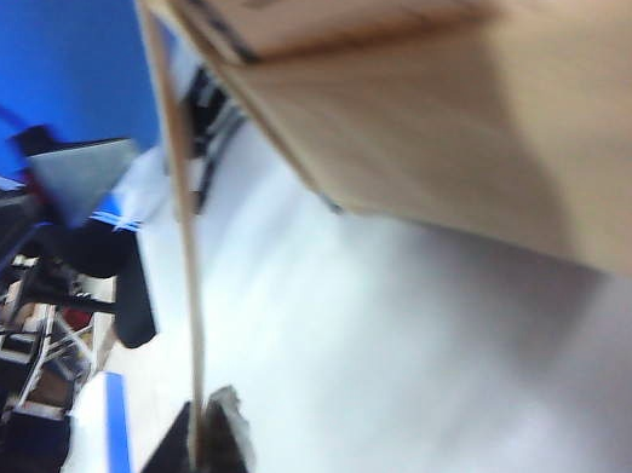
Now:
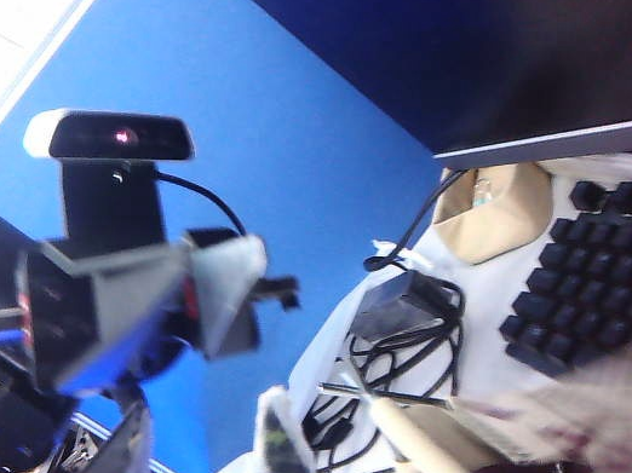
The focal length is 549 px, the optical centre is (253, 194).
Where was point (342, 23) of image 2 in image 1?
out of view
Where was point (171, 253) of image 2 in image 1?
moved
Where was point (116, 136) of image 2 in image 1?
moved
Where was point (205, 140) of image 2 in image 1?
out of view
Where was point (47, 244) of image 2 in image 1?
out of view
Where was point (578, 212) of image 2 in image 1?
out of view
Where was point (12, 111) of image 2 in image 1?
out of view
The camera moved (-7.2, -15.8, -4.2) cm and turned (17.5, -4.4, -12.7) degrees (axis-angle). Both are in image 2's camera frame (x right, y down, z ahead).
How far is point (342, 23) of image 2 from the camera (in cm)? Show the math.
Same point in image 1: out of view, so can't triangulate
Estimated depth ~ 30.0 cm
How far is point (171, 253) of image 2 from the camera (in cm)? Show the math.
Same point in image 1: it moved, so can't triangulate
Estimated depth ~ 18.0 cm
